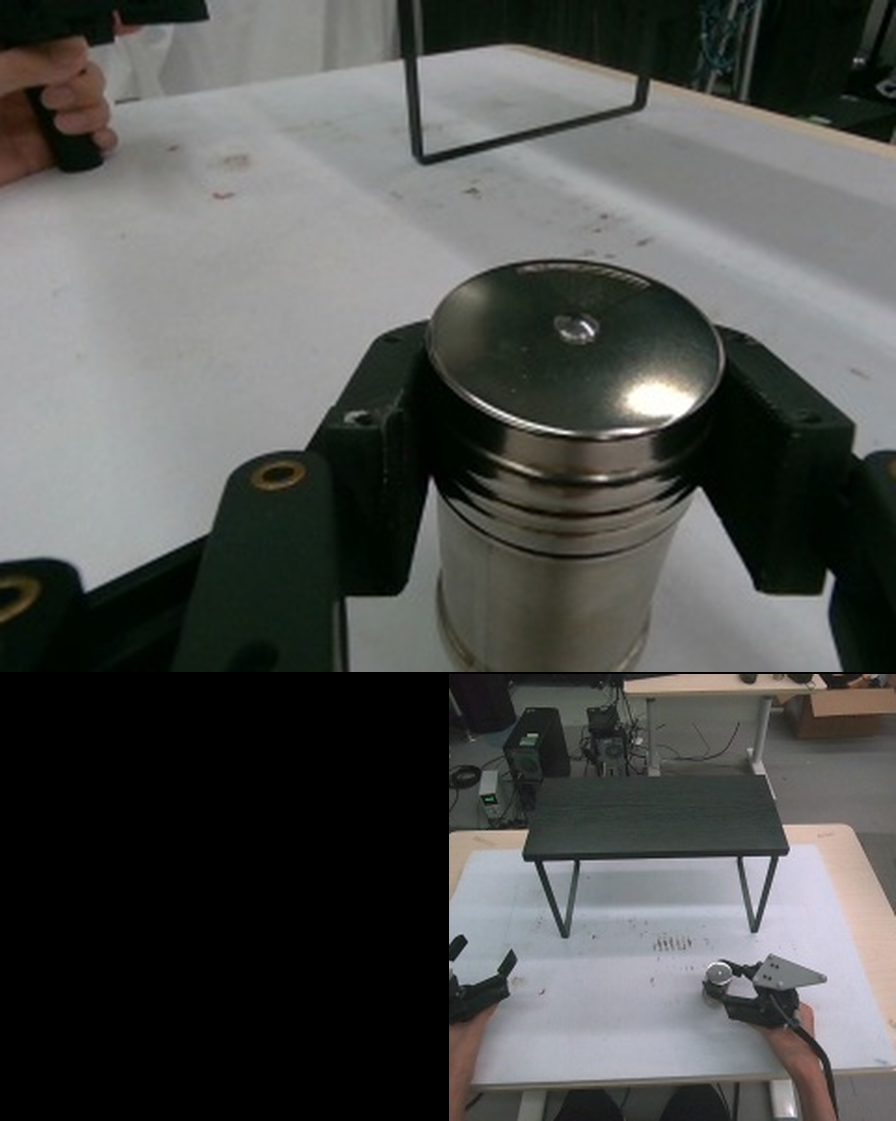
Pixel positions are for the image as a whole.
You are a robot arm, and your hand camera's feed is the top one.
pixel (777,63) depth (inches): 81
how much farther pixel (220,174) is than the metal cylinder @ (569,462) (inches): 12
camera range to pixel (765,636) (inches): 5
